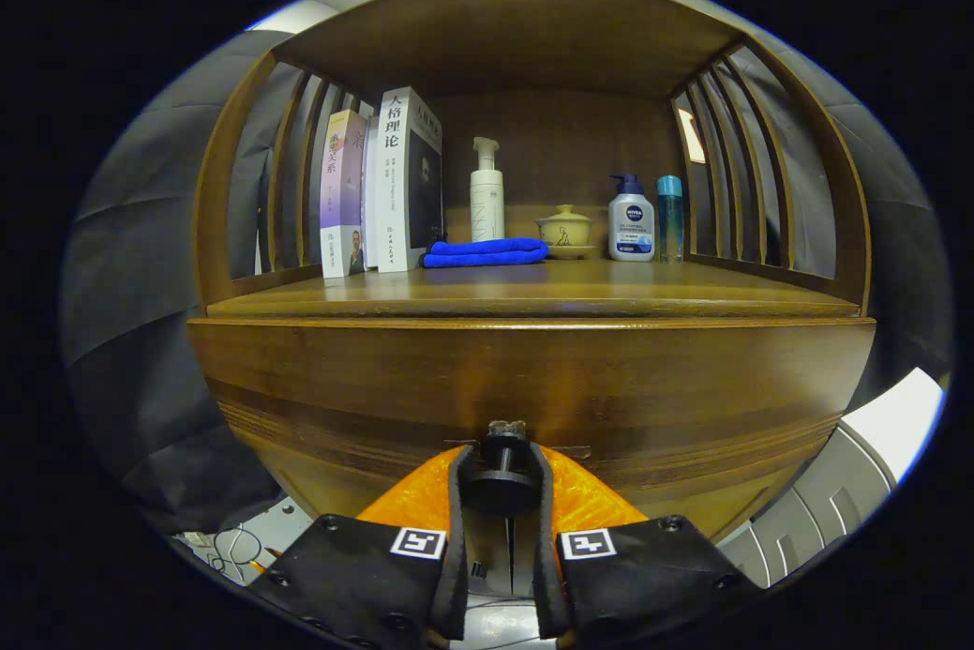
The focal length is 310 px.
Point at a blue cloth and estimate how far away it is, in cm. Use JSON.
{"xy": [516, 243], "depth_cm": 32.8}
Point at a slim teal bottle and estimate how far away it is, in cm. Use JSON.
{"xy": [670, 217], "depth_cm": 35.0}
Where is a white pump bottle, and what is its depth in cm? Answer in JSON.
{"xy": [487, 201], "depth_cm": 35.4}
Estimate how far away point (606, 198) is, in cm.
42.9
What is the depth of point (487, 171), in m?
0.34
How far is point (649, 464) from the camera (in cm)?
14.7
